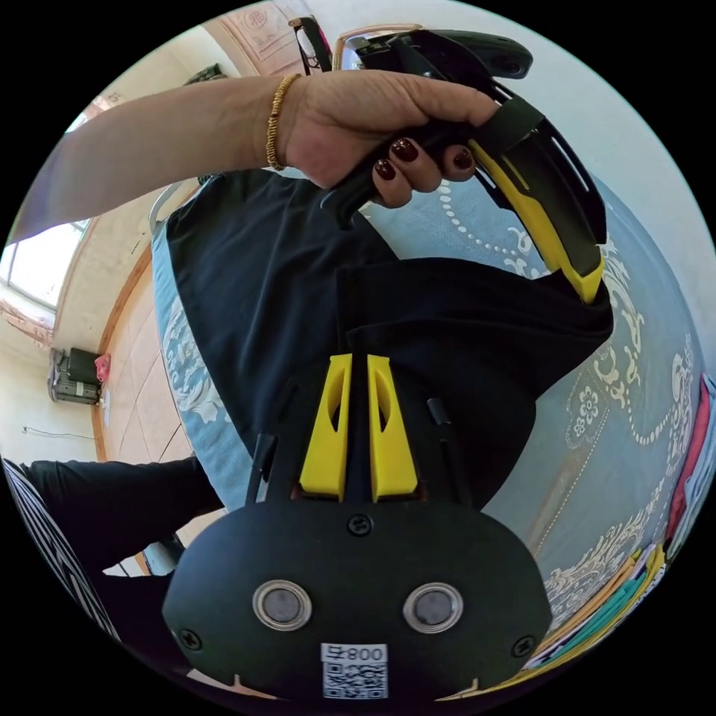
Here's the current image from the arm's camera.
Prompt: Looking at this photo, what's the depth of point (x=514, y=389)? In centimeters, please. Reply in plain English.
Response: The z-distance from the camera to point (x=514, y=389) is 12.0 cm.

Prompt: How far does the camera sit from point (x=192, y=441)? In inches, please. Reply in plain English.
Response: Looking through the camera, point (x=192, y=441) is about 6.6 in away.

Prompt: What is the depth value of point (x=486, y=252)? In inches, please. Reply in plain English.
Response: Along the camera's viewing axis, point (x=486, y=252) is 5.8 in out.

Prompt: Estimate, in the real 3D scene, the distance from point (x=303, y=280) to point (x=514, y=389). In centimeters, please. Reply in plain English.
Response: Measured point to point, point (x=303, y=280) and point (x=514, y=389) are 18.4 cm apart.

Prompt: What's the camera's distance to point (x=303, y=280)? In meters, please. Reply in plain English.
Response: In this image, the depth of point (x=303, y=280) is roughly 0.167 m.

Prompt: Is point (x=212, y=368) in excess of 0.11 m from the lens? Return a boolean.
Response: true

